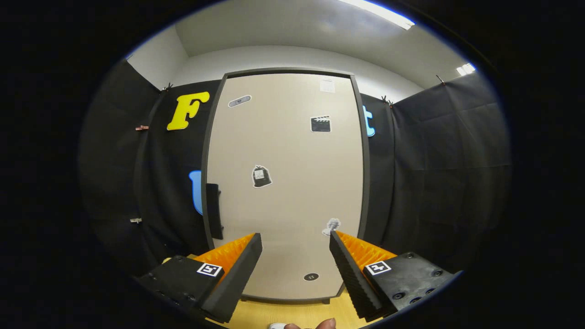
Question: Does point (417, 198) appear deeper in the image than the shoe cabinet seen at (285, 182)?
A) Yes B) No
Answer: A

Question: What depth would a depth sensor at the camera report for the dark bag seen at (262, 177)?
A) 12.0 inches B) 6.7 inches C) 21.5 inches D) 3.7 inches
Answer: A

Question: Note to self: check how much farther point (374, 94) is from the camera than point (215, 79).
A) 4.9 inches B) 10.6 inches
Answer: A

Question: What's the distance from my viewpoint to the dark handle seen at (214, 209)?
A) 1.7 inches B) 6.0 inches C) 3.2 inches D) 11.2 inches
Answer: D

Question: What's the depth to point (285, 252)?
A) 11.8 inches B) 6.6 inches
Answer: A

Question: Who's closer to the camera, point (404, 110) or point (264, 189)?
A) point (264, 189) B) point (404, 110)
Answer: A

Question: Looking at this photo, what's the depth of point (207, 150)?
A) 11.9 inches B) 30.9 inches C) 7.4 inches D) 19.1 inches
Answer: A

